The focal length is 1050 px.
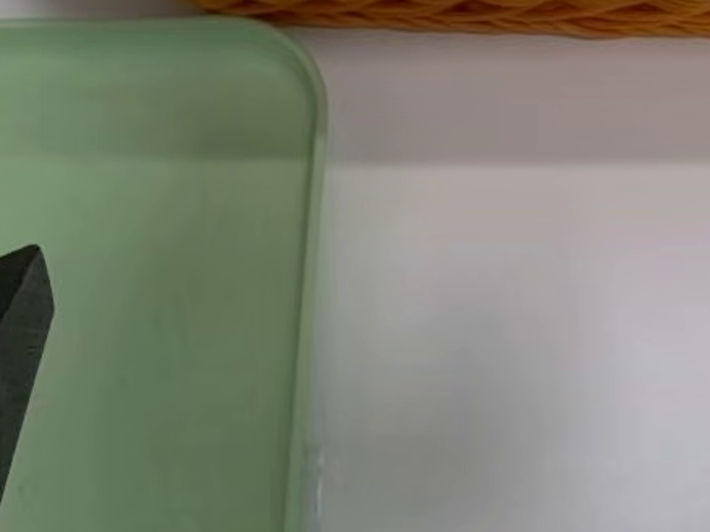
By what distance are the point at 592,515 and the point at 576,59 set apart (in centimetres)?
13.7

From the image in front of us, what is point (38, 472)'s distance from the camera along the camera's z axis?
0.958 feet

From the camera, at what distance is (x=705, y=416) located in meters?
0.28

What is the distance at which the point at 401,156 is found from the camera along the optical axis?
31.7 cm

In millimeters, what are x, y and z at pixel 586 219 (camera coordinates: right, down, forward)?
(66, -13, 302)

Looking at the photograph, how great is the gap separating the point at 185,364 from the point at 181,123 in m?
0.08

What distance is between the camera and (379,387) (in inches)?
11.48

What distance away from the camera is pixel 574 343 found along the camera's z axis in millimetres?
290

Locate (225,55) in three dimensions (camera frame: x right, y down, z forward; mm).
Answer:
(-40, -65, 331)

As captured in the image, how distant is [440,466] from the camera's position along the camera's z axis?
282 millimetres

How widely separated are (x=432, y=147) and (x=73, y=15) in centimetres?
12.7

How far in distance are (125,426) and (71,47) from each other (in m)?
0.13

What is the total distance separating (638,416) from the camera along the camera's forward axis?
280mm

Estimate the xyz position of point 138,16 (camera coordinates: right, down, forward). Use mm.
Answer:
(-70, -80, 344)

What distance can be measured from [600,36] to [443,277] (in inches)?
3.47

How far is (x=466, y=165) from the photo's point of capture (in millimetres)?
313

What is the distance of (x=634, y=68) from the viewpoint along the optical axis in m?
0.32

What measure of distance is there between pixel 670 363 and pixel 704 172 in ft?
0.19

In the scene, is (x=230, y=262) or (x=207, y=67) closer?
(x=230, y=262)
